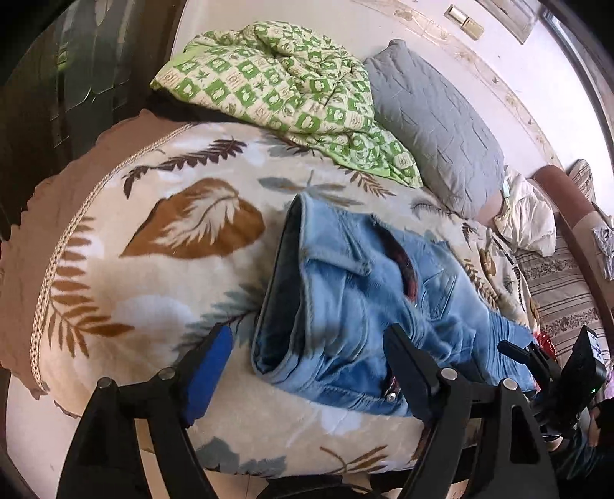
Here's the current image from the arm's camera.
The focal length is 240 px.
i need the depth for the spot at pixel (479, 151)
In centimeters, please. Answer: 51.9 centimeters.
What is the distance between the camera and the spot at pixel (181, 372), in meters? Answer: 0.068 meters.
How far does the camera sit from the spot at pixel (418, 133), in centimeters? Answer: 49.7 centimeters.
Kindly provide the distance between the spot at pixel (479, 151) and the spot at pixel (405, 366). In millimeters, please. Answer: 769 millimeters.
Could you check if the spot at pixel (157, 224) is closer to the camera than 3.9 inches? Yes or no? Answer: No.
